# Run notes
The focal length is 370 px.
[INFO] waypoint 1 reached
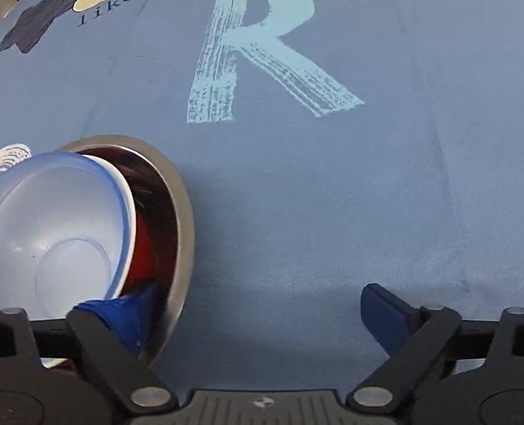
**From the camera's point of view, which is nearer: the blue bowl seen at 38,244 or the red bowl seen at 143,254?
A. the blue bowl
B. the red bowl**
B.

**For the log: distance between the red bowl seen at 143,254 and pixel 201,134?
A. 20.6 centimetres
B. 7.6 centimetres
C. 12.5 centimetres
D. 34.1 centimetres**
C.

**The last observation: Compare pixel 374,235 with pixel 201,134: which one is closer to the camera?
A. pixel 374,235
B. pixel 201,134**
A.

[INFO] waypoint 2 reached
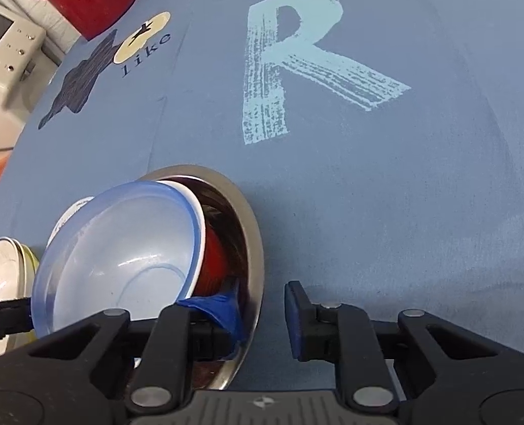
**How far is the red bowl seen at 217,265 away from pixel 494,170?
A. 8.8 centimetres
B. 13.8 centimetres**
B.

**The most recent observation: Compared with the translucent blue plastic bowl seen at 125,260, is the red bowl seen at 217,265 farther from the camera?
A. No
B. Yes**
A.

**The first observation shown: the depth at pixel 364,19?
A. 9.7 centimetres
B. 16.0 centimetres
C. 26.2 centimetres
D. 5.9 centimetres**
C.

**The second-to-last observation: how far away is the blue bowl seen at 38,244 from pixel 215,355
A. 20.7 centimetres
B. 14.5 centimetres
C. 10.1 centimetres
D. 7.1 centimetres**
C.

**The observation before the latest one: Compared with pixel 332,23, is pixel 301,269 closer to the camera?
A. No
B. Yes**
B.

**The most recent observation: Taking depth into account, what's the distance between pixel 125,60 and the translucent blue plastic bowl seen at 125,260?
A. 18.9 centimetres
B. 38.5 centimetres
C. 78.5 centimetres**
B.

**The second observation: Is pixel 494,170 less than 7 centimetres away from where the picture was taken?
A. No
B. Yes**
A.

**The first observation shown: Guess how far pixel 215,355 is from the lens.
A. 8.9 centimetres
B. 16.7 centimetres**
B.

